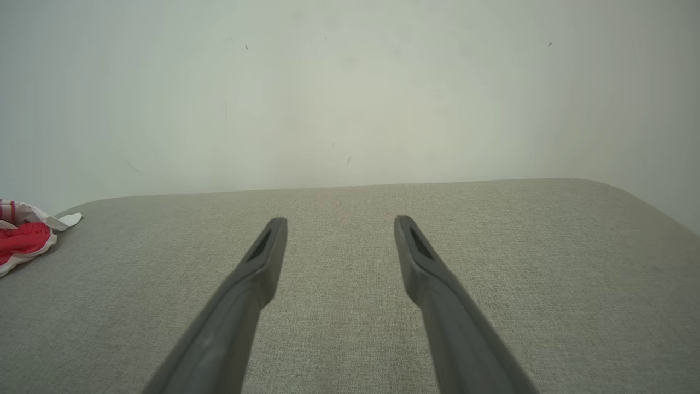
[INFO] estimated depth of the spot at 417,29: 0.463 meters
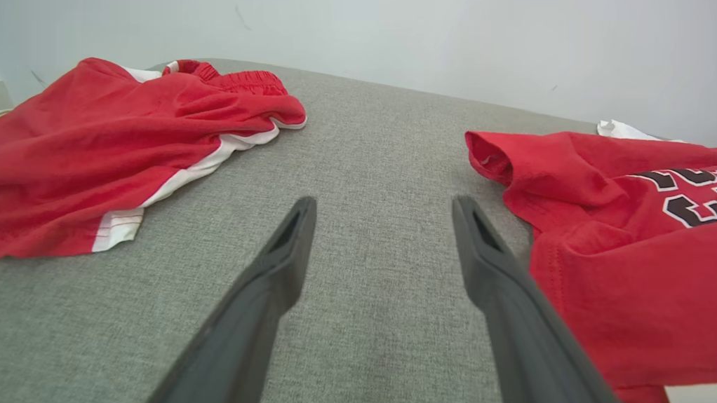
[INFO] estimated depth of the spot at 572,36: 0.533 meters
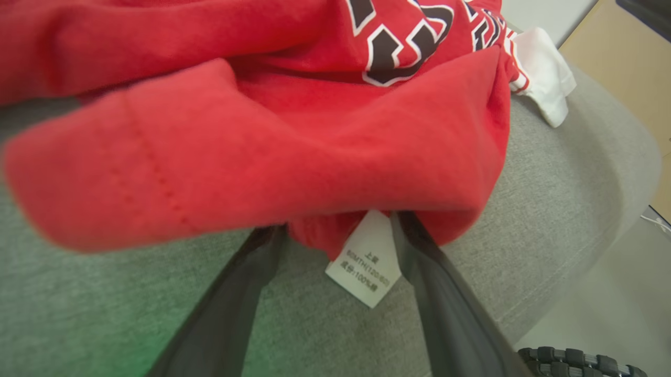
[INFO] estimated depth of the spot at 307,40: 0.113 meters
